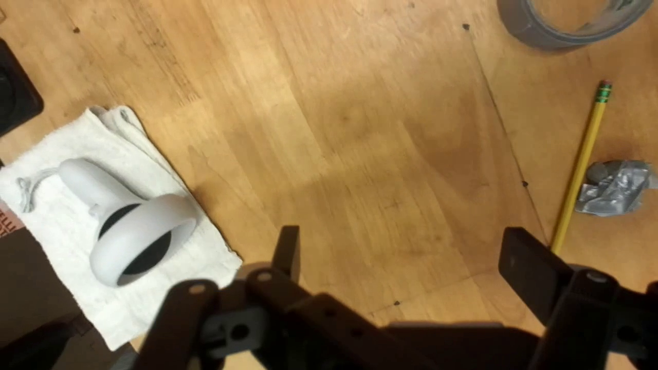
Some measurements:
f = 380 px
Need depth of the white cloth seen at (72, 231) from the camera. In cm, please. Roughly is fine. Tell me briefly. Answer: Relative to the camera, the white cloth seen at (72, 231) sits at a depth of 39cm.
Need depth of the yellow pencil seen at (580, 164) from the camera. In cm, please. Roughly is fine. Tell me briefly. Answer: Relative to the camera, the yellow pencil seen at (580, 164) sits at a depth of 32cm.
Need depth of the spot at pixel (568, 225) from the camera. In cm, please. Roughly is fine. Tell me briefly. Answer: Relative to the camera, the spot at pixel (568, 225) sits at a depth of 34cm.
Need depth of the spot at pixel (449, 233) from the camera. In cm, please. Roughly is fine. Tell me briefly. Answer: Relative to the camera, the spot at pixel (449, 233) sits at a depth of 36cm.
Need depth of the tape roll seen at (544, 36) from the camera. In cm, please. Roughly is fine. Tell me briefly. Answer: Relative to the camera, the tape roll seen at (544, 36) sits at a depth of 26cm.
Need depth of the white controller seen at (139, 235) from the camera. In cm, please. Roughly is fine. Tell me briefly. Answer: Relative to the camera, the white controller seen at (139, 235) sits at a depth of 30cm.
